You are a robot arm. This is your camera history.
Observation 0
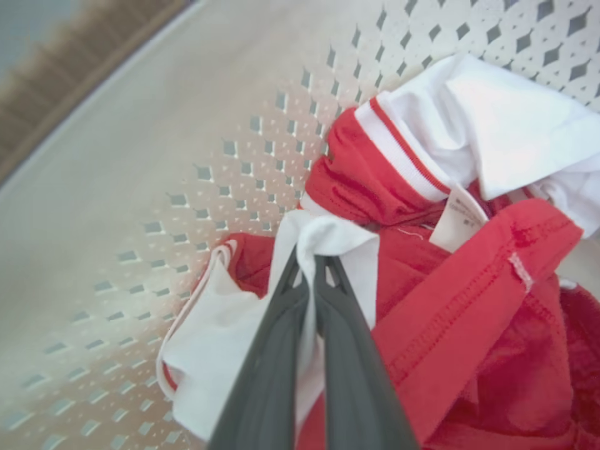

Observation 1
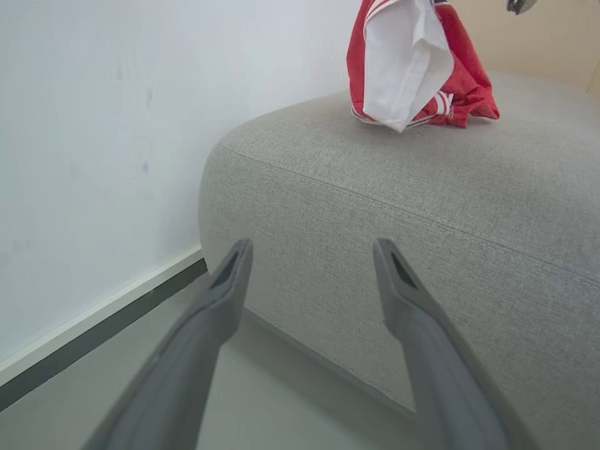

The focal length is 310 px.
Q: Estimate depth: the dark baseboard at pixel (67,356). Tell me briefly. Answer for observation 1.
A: 436 mm, roughly.
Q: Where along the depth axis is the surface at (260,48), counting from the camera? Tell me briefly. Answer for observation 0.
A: Depth: 101 mm.
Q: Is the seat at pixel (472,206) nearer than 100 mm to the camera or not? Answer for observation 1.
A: no
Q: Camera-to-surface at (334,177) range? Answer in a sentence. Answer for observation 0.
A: The camera is 177 mm from the surface at (334,177).
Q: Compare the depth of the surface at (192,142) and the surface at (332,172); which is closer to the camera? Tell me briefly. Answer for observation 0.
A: Going with the surface at (192,142).
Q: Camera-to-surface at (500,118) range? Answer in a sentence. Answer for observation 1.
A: Its depth is about 400 mm.
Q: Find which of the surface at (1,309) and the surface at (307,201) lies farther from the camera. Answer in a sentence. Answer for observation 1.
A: The surface at (1,309) is the more distant one.
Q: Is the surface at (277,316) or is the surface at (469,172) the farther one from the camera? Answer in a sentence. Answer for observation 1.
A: It would be the surface at (277,316).
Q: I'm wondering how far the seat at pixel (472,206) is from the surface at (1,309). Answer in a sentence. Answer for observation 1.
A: It's about 540 mm.
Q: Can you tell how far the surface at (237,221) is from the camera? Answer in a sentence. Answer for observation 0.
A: I'd estimate 154 mm.
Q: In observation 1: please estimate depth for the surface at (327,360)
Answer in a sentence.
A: It's about 382 mm away.
